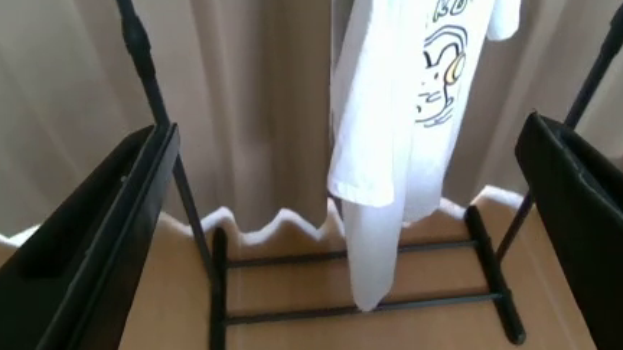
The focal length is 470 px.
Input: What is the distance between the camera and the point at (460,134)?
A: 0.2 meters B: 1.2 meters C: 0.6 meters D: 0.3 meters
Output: B
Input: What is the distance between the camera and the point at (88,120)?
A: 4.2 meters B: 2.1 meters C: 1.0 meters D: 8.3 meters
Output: C
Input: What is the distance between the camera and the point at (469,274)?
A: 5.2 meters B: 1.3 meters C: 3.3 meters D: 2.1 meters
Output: B
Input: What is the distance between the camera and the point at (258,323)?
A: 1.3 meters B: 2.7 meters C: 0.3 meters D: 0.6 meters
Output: A
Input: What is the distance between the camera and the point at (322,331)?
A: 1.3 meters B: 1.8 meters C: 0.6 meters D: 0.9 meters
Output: A
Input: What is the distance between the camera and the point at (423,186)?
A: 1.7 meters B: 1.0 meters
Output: B
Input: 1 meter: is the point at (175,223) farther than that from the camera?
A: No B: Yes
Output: B
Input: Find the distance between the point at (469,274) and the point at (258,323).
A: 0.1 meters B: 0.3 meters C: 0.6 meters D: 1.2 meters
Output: C
